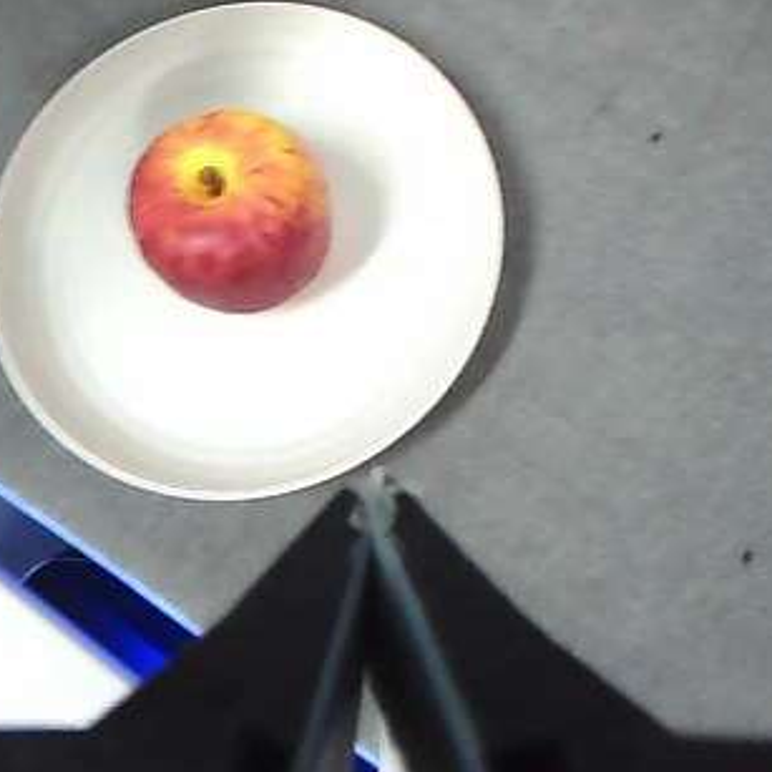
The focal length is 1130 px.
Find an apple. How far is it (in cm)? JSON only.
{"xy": [227, 189], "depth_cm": 39.1}
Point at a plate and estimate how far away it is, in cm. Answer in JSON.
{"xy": [189, 398], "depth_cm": 43.5}
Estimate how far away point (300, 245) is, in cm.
40.2
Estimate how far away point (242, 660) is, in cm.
8.8
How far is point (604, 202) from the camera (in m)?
0.45
